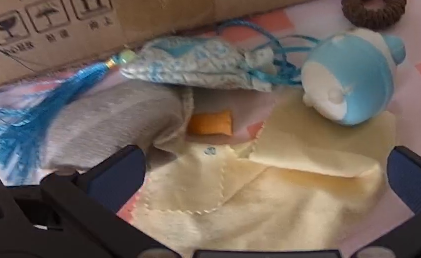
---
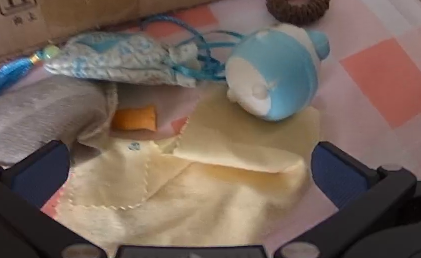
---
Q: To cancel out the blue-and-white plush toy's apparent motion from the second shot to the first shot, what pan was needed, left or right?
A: Right
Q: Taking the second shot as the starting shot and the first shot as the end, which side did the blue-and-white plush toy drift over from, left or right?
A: Left
